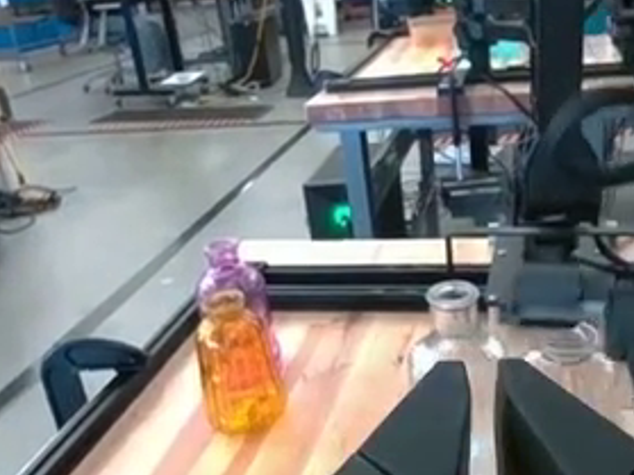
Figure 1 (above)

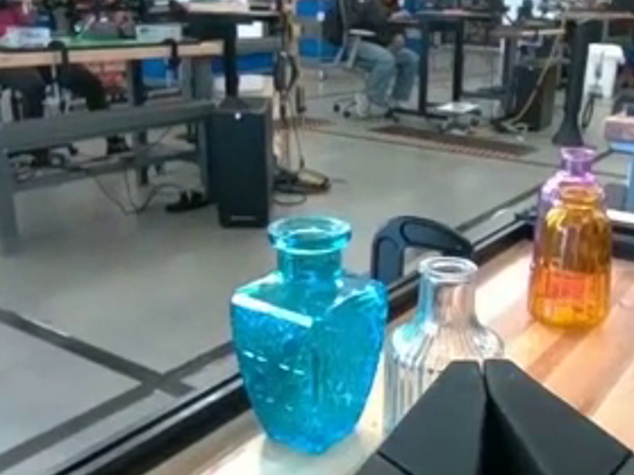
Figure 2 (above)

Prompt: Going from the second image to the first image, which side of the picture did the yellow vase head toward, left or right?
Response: left

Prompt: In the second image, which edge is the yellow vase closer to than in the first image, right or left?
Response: right

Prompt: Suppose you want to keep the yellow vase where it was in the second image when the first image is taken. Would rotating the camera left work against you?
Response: no

